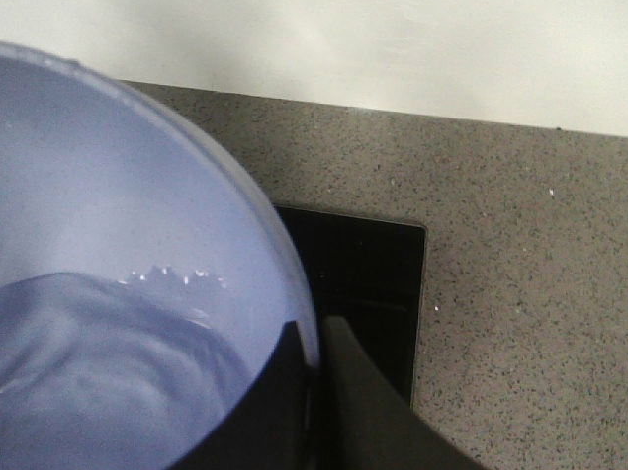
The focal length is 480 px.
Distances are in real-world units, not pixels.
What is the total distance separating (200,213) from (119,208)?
0.032 meters

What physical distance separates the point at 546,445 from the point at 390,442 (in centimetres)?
31.1

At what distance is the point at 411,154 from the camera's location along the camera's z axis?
16.42 inches

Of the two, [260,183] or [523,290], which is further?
[260,183]

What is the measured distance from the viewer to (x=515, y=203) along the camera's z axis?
39.6cm

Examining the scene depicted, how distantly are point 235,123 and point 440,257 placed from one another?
0.707 ft

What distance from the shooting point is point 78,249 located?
0.178 m

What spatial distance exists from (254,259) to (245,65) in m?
0.303

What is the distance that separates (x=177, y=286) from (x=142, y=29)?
0.298m

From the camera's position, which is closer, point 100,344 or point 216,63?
point 100,344

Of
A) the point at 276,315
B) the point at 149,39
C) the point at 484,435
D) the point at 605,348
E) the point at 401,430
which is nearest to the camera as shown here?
the point at 401,430

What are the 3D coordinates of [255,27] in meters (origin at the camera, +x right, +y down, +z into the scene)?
(-0.044, -0.159, 0.368)

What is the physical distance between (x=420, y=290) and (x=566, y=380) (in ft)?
0.375

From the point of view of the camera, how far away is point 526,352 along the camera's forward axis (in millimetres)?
350

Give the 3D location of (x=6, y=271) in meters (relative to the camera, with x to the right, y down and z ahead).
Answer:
(-0.112, 0.013, 0.180)

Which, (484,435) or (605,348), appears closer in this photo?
(484,435)

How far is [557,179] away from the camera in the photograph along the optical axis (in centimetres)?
40.1

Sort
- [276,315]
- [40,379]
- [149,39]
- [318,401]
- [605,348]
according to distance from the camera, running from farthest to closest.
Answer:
[149,39]
[605,348]
[40,379]
[276,315]
[318,401]

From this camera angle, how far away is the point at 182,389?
0.168 meters

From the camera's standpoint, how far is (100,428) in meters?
0.168

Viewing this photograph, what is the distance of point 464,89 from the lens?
0.396 metres

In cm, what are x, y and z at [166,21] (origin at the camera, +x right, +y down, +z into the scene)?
(-11.5, -16.7, 37.7)

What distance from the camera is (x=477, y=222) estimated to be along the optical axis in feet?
1.283
